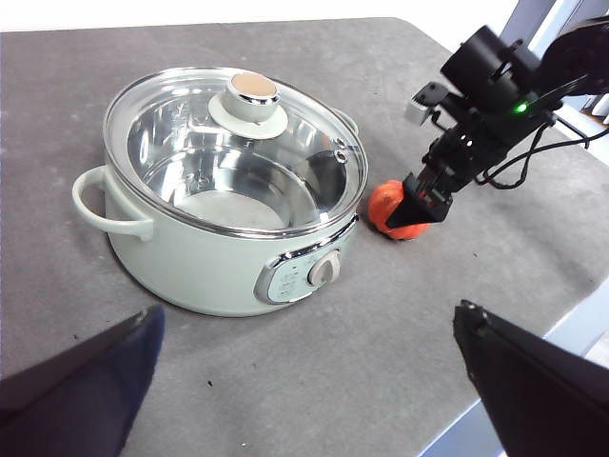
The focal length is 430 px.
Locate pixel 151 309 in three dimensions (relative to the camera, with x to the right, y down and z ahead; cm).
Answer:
(-4.6, 2.3, 12.4)

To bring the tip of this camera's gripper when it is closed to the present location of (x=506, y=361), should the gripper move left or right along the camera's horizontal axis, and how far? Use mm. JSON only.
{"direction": "right", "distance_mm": 47}

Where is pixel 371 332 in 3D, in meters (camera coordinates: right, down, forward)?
(0.065, 0.113, 0.468)

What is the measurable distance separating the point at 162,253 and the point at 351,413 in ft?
0.737

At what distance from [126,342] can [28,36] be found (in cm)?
76.7

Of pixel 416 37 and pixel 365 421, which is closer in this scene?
pixel 365 421

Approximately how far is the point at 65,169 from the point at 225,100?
26.5 cm

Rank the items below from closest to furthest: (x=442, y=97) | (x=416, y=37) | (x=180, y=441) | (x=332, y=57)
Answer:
(x=180, y=441) → (x=442, y=97) → (x=332, y=57) → (x=416, y=37)

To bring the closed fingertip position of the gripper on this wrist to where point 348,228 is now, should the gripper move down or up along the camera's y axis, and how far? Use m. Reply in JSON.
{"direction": "up", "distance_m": 0.027}

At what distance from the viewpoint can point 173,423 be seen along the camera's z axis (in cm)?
35.8

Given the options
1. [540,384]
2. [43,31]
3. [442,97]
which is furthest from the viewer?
[43,31]

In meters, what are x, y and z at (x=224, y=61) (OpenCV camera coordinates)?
(-0.156, -0.300, 0.776)

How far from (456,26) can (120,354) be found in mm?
1551

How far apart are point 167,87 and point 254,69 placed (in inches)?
15.05

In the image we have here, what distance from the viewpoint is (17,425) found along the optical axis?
7.3 cm

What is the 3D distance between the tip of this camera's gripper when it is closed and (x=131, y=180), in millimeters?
256

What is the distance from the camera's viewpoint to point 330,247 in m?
0.385

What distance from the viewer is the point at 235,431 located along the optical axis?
0.365 meters

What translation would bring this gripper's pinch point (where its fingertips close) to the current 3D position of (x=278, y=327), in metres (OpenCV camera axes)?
(-0.034, 0.074, 0.311)

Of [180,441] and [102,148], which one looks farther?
[102,148]

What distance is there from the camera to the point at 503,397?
107mm

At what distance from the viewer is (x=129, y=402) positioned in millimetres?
109

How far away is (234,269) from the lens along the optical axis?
359 mm

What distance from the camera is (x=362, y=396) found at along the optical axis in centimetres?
41.6

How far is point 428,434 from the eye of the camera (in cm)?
40.8

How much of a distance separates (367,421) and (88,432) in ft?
1.149

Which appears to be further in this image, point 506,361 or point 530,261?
point 530,261
